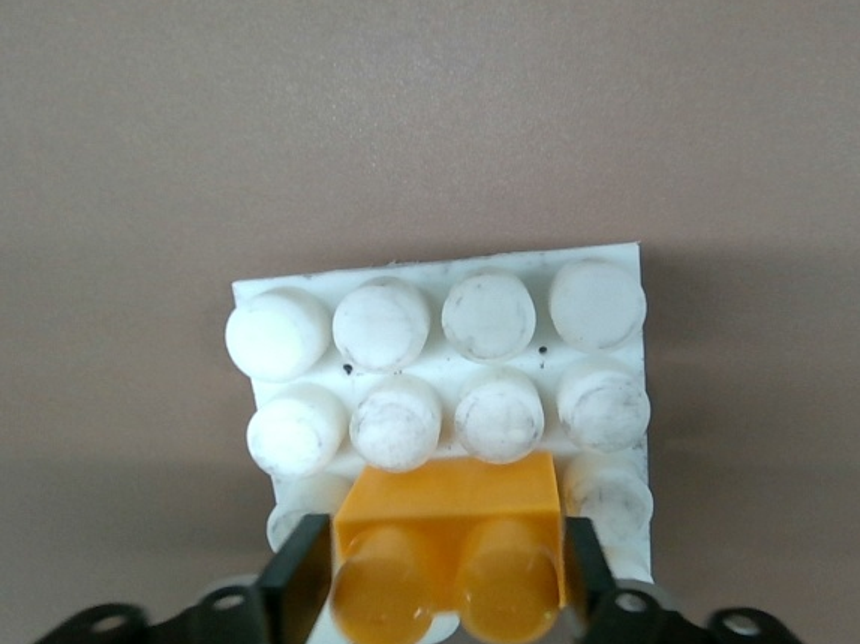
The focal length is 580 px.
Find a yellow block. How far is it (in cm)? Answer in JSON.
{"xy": [450, 542], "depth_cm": 15.6}
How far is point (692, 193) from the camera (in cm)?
18.2
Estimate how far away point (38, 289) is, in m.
0.189
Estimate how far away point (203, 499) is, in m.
0.207
